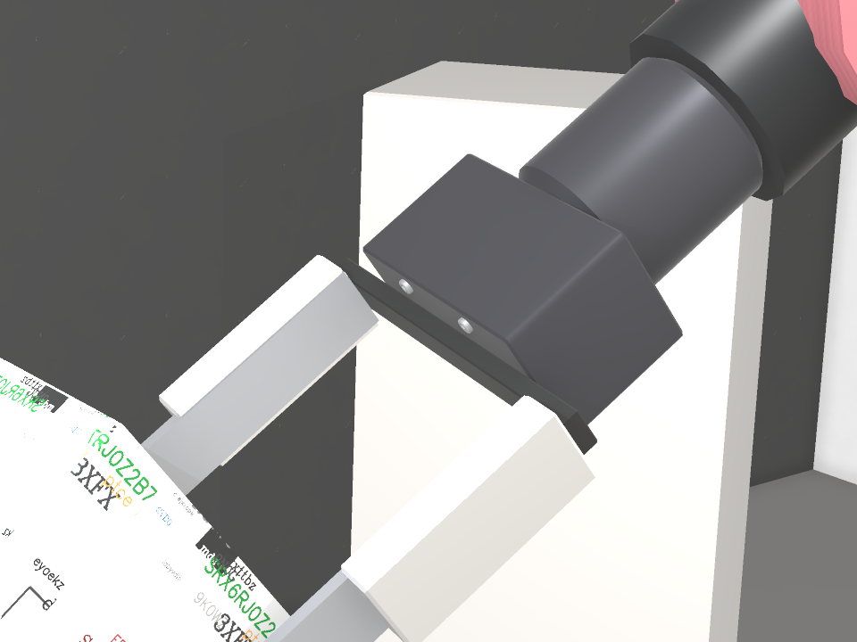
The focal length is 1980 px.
Of the surface at (377,590) and the surface at (592,74), the more remote from the camera is the surface at (592,74).
Seen from the camera, the surface at (42,518) lies at a depth of 0.47m.
In camera coordinates, the surface at (270,193) has a depth of 3.46m.
The distance from the surface at (42,518) to the surface at (585,498) is 2.14m.
The camera is separated from the surface at (563,120) by 2.48m.
Along the camera's viewing axis, the surface at (174,349) is 3.41m out.
